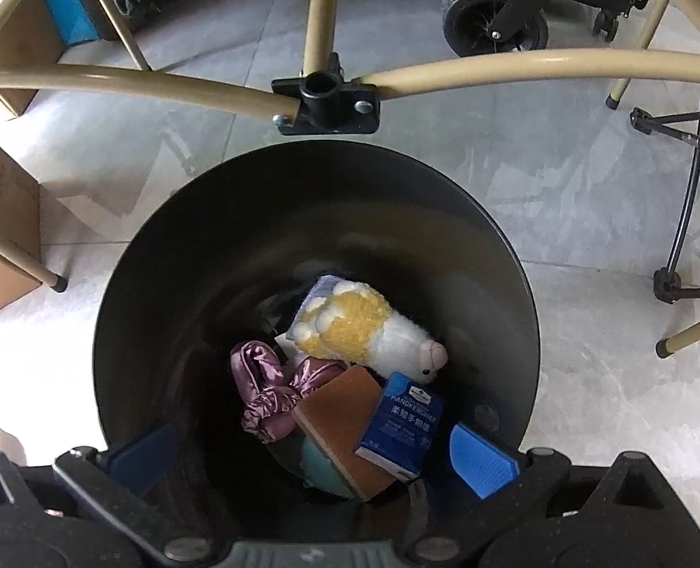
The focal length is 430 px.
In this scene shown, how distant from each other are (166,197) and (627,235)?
2.161 feet

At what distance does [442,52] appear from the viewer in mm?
646

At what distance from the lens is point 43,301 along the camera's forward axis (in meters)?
0.510

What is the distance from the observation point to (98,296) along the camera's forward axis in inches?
19.96

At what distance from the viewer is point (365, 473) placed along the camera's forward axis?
1.043 ft

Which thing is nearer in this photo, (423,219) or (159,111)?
(423,219)

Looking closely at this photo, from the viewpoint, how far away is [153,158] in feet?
1.933

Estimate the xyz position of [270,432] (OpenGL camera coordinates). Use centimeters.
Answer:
(-6.5, -12.3, -33.2)

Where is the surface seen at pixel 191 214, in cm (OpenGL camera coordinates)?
(-9.2, 4.2, -23.6)

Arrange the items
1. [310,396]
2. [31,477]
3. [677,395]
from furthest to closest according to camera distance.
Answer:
[677,395] → [310,396] → [31,477]

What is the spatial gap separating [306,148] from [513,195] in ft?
1.288

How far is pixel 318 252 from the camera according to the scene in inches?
13.79

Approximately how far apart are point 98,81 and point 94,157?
1.810 ft

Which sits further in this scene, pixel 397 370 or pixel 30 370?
pixel 30 370

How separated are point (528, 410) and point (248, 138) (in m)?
0.547

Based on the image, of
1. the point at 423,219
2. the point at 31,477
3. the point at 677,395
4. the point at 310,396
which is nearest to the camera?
the point at 31,477

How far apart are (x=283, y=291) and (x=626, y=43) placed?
3.034 feet

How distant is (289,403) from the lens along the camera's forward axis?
0.349 m

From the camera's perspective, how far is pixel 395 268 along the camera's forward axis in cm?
33.8

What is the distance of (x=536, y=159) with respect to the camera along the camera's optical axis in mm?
556

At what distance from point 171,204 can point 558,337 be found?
43.7 cm

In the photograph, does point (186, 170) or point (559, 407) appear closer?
point (559, 407)

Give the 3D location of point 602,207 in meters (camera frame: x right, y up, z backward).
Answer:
(0.363, 0.116, -0.526)
